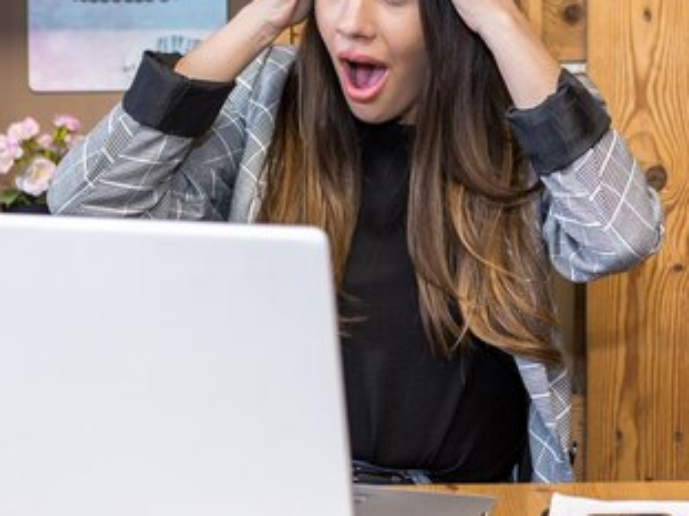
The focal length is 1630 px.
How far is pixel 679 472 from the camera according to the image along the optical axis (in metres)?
2.57

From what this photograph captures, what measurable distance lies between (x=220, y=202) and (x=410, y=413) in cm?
43

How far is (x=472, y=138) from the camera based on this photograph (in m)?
2.03

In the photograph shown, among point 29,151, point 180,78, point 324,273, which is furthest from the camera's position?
point 29,151

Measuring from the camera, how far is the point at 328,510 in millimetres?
1115

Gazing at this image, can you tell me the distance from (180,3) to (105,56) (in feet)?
0.52

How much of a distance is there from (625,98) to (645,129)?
6cm

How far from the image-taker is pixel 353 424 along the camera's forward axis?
2.03 metres

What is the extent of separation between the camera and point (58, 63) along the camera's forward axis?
2824 millimetres

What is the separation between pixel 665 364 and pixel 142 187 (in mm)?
951

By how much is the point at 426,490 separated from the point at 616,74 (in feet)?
3.91

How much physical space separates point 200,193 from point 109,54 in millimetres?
676

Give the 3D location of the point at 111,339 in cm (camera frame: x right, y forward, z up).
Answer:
(-16, 113, -6)

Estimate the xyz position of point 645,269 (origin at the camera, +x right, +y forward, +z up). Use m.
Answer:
(0.47, 2.56, -0.02)

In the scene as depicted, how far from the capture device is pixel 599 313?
2575mm

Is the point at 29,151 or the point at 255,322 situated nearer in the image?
the point at 255,322

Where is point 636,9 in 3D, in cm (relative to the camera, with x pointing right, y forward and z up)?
(46, 254, 39)

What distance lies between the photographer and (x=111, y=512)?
1.19 metres

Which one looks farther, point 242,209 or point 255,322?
point 242,209

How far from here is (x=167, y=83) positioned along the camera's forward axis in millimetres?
1954

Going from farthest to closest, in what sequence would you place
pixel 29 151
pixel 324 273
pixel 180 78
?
pixel 29 151 → pixel 180 78 → pixel 324 273

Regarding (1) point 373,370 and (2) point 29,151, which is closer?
(1) point 373,370

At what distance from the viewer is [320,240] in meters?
1.05
